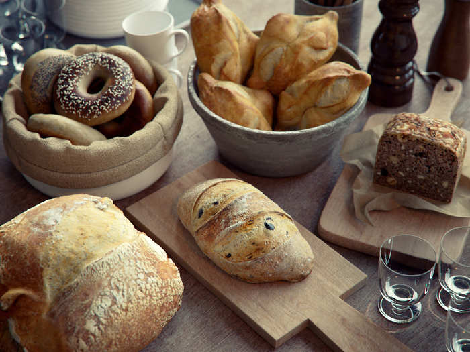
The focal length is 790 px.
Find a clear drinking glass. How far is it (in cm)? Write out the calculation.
Location: (404, 276)
Opposite edges: (397, 322), (411, 235)
Span in pixels = √((411 - 397)² + (322 - 235)²) = 88 px
True span ≈ 11.0 cm
Depth = focal length × true span / span in pixels = 790 × 11.0 / 88 = 98.8 cm
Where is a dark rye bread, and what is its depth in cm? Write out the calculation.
Location: (420, 156)
Opposite edges: (377, 147), (461, 165)
Span in pixels = √((461 - 377)² + (165 - 147)²) = 86 px
True span ≈ 11.8 cm
Depth = focal length × true span / span in pixels = 790 × 11.8 / 86 = 108.4 cm
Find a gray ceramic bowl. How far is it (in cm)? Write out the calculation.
Location: (276, 143)
Opposite edges: (213, 137), (344, 131)
Span in pixels = √((344 - 213)² + (137 - 131)²) = 131 px
True span ≈ 18.3 cm
Depth = focal length × true span / span in pixels = 790 × 18.3 / 131 = 110.4 cm
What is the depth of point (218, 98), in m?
1.080
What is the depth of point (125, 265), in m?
0.915
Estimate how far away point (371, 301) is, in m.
1.004
